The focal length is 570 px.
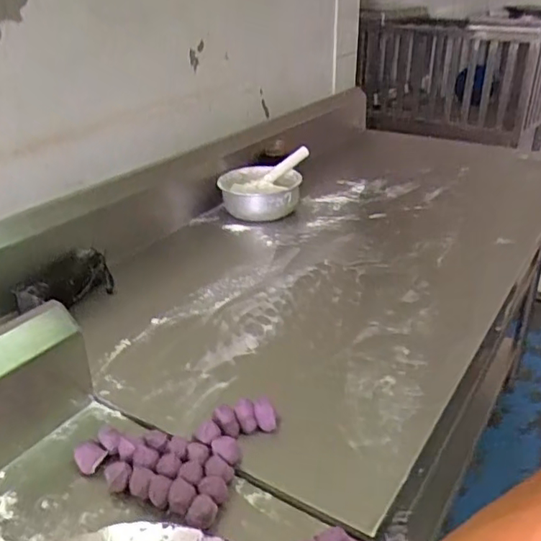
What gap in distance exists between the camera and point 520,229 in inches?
52.73

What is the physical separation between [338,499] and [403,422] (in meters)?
0.154

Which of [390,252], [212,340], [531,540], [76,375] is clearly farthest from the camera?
[390,252]

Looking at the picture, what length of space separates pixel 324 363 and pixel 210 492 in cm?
27.5

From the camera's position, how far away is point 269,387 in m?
0.786

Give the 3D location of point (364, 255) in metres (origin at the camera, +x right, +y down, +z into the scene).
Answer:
(0.192, -0.032, 1.167)

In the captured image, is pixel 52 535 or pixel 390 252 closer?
pixel 52 535

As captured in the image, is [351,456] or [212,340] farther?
[212,340]

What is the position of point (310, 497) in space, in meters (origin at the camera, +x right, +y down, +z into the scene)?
(0.045, 0.254, 0.640)

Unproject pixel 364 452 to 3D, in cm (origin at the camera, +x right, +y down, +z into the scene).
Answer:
(11.4, 22.0, 69.2)

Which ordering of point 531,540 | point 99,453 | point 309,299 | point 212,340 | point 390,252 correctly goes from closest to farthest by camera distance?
point 531,540 → point 99,453 → point 212,340 → point 309,299 → point 390,252

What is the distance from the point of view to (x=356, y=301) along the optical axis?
1006 mm

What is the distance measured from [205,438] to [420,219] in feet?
2.869

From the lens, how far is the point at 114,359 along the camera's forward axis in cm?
86.0

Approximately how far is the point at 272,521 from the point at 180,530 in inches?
5.09

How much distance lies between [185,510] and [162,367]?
0.852 ft

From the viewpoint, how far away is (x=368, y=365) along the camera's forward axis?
84.5 cm

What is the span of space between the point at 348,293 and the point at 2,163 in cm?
85.5

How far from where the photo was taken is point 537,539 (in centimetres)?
34.2

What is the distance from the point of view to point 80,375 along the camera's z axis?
77.8 centimetres

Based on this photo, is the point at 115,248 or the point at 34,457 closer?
the point at 34,457

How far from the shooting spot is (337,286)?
1052 mm

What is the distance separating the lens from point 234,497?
646mm
